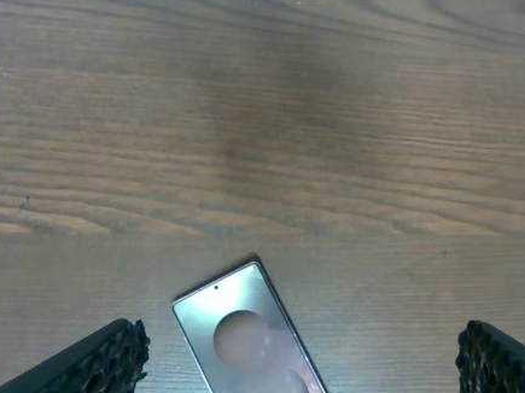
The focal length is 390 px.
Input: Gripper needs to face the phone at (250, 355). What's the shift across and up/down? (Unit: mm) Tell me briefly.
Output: Move 42 millimeters left and 175 millimeters down.
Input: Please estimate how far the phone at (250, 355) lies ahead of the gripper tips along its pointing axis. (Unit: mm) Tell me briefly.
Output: 159 millimeters forward.
